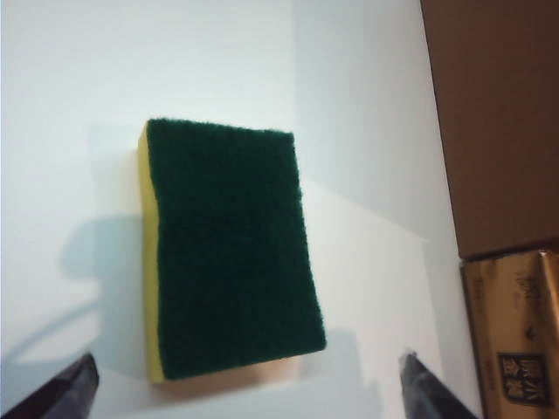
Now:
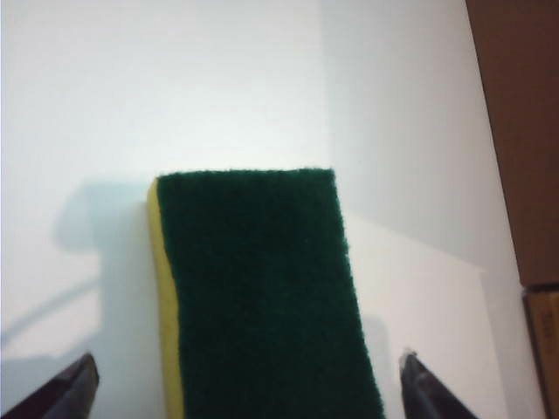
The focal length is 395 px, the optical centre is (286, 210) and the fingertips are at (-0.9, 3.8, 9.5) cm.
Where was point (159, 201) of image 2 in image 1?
[148, 138]
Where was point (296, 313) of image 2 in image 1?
[255, 240]
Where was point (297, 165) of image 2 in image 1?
[263, 127]
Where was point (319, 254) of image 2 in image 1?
[276, 197]
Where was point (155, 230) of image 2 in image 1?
[144, 164]
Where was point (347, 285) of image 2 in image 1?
[299, 223]
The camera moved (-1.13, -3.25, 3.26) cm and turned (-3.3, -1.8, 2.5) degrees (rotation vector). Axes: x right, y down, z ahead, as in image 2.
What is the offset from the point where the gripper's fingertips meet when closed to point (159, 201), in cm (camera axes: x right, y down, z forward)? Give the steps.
In image 1: (148, 138)
Lens distortion: small
With the camera's turn undone = (148, 138) rotated by (3.3, 1.8, -2.5) degrees = (157, 121)
Parallax in y = 121 − 201 = -80 px
Pixels from centre = 121 − 210 = -89 px
Depth = (focal length × move down − pixels from centre × move ahead) ÷ parallax = (395 × (-3.25) − (-89) × 3.26) ÷ (-80) = (-1283.75 − (-290.14)) ÷ (-80) = -993.61 ÷ (-80) = 12.4 cm
Right of the camera = (x − centre x) × depth ÷ focal length = (159 − 286) × 12.4 ÷ 395 = -4.0 cm
Down from the camera = (y − centre y) × depth ÷ focal length = (201 − 210) × 12.4 ÷ 395 = -0.3 cm
Offset = (right, down, depth) − fingertips = (-4.0, -0.3, 12.4) − (-0.9, 3.8, 9.5) = (-3.1, -4.1, 2.9) cm
Between the fingers? no
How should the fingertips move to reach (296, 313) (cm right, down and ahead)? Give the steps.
In image 1: (255, 240)
Lens distortion: small
With the camera's turn undone = (255, 240) rotated by (3.3, 1.8, -2.5) degrees = (268, 218)
Parallax in y = 218 − 313 = -95 px
Pixels from centre = 218 − 210 = 8 px
Depth = (focal length × move down − pixels from centre × move ahead) ÷ parallax = (395 × (-3.25) − 8 × 3.26) ÷ (-95) = (-1283.75 − 26.08) ÷ (-95) = -1309.83 ÷ (-95) = 13.8 cm
Right of the camera = (x − centre x) × depth ÷ focal length = (296 − 286) × 13.8 ÷ 395 = 0.3 cm
Down from the camera = (y − centre y) × depth ÷ focal length = (313 − 210) × 13.8 ÷ 395 = 3.6 cm
Offset = (right, down, depth) − fingertips = (0.3, 3.6, 13.8) − (-0.9, 3.8, 9.5) = (1.2, -0.2, 4.3) cm
Between the fingers? no
